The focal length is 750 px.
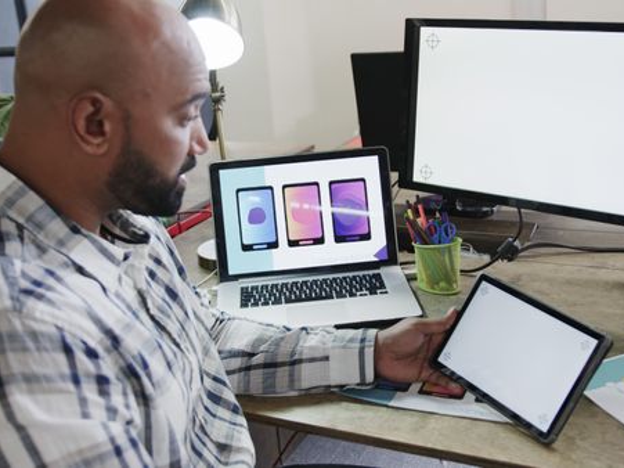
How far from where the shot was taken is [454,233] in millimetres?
1280

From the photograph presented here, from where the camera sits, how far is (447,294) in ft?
4.13

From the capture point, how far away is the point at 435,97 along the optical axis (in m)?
1.39

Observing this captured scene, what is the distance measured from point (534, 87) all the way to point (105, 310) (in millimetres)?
837

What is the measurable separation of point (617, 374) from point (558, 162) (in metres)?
0.42

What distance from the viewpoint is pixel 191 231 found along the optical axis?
66.8 inches

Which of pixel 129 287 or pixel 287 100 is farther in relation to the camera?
pixel 287 100

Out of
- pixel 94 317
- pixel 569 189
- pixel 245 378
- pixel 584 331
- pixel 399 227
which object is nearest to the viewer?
pixel 94 317

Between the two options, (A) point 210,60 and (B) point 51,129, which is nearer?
(B) point 51,129

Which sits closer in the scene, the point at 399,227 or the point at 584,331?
the point at 584,331

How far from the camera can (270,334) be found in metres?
1.12

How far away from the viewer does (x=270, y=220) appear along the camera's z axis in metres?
1.37

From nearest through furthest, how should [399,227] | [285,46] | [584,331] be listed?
1. [584,331]
2. [399,227]
3. [285,46]

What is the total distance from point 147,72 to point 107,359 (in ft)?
0.98

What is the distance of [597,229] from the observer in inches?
59.7

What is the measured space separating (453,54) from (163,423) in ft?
2.86

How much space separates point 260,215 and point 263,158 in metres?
0.11

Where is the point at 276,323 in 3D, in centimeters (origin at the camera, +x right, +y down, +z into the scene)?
(-6, 14, 121)

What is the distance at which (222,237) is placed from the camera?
1369mm

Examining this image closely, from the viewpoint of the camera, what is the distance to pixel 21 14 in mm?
4273

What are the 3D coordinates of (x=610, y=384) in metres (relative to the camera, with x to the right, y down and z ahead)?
(0.39, 0.19, 0.96)

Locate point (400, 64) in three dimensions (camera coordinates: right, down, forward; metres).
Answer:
(0.20, -0.39, 1.70)

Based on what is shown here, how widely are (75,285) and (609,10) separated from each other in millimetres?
2694
